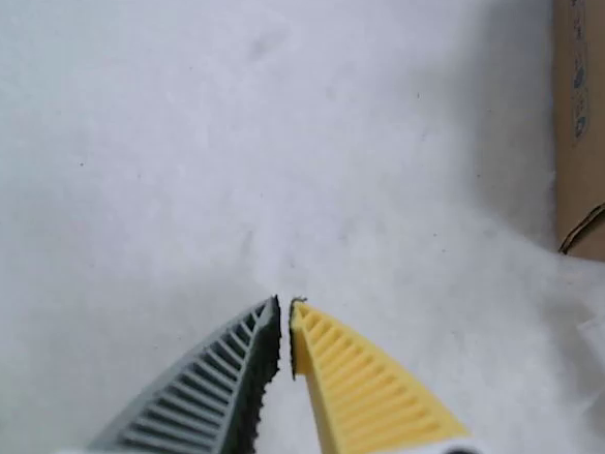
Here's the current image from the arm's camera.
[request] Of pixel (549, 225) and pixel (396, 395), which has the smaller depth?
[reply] Pixel (396, 395).
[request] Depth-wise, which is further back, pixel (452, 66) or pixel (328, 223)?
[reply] Pixel (452, 66).
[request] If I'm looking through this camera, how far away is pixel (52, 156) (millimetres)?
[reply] 203 mm.
